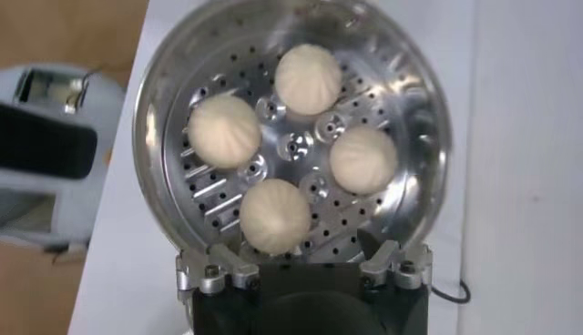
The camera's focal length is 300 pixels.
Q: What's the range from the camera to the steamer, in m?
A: Around 0.310 meters
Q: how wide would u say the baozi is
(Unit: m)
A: Around 0.069 meters
